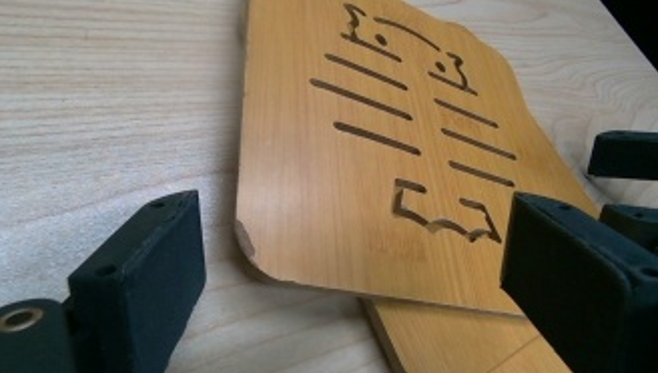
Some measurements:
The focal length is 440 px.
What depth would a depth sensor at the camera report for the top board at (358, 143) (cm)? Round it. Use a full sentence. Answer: The estimated depth of the top board at (358, 143) from the camera is 13 centimetres.
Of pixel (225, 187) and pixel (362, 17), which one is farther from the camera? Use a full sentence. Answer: Of pixel (362, 17) and pixel (225, 187), the more distant from the viewpoint is pixel (362, 17).
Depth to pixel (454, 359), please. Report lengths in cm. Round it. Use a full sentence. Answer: In this image, the depth of pixel (454, 359) is roughly 12 centimetres.
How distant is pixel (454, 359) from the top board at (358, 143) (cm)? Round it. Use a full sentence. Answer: The distance separating the top board at (358, 143) and pixel (454, 359) is roughly 7 centimetres.
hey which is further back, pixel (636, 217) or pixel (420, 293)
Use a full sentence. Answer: Given pixel (636, 217) and pixel (420, 293), the farther one from the lens is pixel (636, 217).
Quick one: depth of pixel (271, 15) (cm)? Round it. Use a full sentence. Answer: Along the camera's viewing axis, pixel (271, 15) is 15 centimetres out.
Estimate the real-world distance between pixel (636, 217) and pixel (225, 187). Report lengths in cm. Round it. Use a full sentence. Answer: As the crow flies, pixel (636, 217) to pixel (225, 187) is 15 centimetres.
